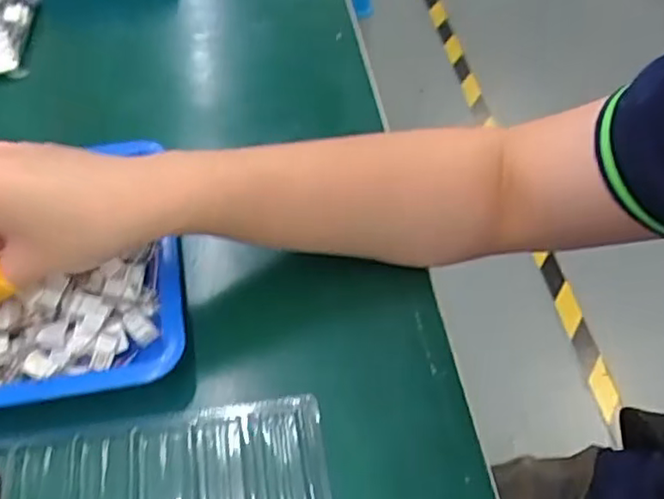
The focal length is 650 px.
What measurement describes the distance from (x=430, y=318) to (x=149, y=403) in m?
0.157

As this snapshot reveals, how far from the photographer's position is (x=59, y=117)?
22.44 inches

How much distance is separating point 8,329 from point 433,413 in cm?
22.8

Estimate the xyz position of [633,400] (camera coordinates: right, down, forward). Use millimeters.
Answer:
(528, 267, 1185)

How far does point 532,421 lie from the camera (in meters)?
1.130

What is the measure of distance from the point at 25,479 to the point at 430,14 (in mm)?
1850

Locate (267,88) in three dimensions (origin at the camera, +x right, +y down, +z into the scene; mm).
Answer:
(-54, -133, 542)

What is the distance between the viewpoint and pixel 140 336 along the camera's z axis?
345mm

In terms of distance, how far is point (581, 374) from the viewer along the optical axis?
1158 mm

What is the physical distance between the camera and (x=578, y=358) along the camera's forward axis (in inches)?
46.81

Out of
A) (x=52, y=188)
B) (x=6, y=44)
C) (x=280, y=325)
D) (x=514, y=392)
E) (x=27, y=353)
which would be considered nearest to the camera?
(x=52, y=188)

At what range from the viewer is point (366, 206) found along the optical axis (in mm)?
347

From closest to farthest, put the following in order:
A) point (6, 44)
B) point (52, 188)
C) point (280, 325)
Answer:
point (52, 188), point (280, 325), point (6, 44)

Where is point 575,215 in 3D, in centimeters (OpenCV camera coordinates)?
(13.0, -1.8, 36.2)

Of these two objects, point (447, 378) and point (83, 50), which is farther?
point (83, 50)

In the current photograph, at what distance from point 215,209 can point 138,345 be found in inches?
3.56

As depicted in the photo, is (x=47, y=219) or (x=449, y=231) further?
(x=449, y=231)

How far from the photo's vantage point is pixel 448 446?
321mm

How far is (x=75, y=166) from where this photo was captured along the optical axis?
305 mm

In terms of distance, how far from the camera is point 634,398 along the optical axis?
1.187 metres

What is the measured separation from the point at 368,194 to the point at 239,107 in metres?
0.239

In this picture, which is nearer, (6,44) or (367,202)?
(367,202)

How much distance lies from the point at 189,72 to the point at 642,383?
3.309 ft
